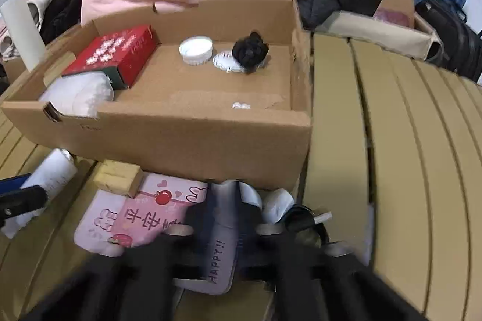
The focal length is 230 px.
How broad is the white jar lid, in millimetres?

Roughly 41 mm.

Which is the far one, the yellow block or the white jar lid?

Farther: the white jar lid

I'd like to know which is nearer the camera: the white packet or the pink notebook.

That would be the pink notebook.

What's nearer the camera in this picture, the cardboard tray or the red box?

Looks like the cardboard tray.

